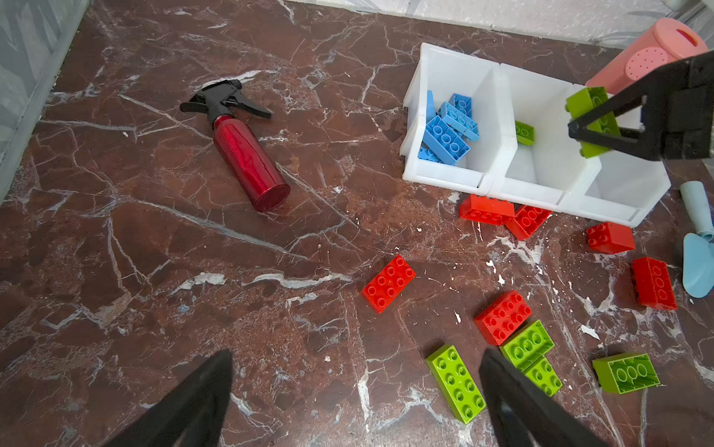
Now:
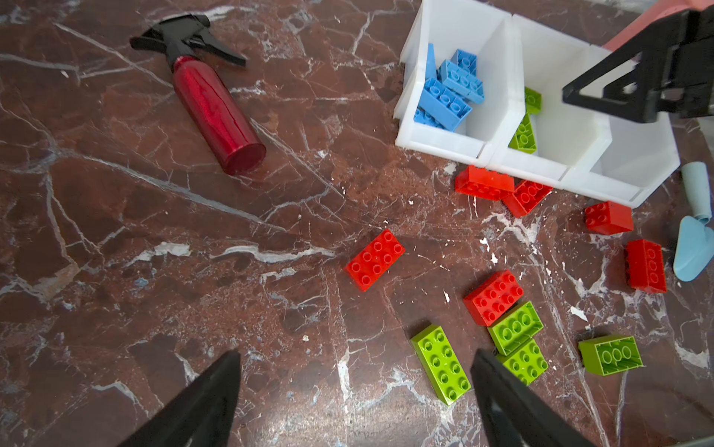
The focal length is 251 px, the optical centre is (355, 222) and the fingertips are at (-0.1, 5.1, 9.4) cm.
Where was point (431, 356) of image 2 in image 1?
[446, 375]
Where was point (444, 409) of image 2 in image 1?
[461, 429]
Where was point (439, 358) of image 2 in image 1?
[454, 376]
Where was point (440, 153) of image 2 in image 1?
[444, 184]
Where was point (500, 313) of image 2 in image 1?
[510, 332]
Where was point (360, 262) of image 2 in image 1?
[375, 286]
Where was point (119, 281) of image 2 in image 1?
[165, 307]
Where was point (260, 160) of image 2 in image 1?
[284, 198]
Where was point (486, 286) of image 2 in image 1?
[495, 306]
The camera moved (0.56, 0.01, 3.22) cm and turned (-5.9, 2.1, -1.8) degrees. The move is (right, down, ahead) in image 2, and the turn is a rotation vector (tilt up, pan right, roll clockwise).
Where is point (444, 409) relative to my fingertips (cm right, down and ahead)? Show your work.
Same point in image 1: (461, 429)
Lens distortion: small
Without the rotation = (461, 429) rotated by (5.9, -2.1, 1.8) degrees = (437, 389)
Parallax in y = 389 - 409 = -20 px
Pixels from centre = 389 - 222 = 167 px
Depth = (focal length * move down - pixels from centre * move ahead) / parallax = (251 * 0.01 - 167 * 3.22) / (-20) = (2.51 - 537.74) / (-20) = -535.23 / (-20) = 26.8 cm
Right of the camera ~ 9.5 cm
Down from the camera ~ 18.8 cm
Offset = (right, down, depth) - fingertips = (9.5, 18.8, 26.8) - (-0.1, 5.1, 9.4) = (9.6, 13.7, 17.4) cm
Between the fingers? no
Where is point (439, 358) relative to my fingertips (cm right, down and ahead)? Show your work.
Same point in image 1: (454, 376)
Lens distortion: small
Without the rotation = (454, 376) rotated by (5.9, -2.1, 1.8) degrees = (434, 343)
Parallax in y = 343 - 358 = -15 px
Pixels from centre = 343 - 222 = 121 px
Depth = (focal length * move down - pixels from centre * move ahead) / parallax = (251 * 0.01 - 121 * 3.22) / (-15) = (2.51 - 389.62) / (-15) = -387.11 / (-15) = 25.8 cm
Right of the camera ~ 8.7 cm
Down from the camera ~ 13.1 cm
Offset = (right, down, depth) - fingertips = (8.7, 13.1, 25.8) - (-0.1, 5.1, 9.4) = (8.8, 8.0, 16.4) cm
Between the fingers? no
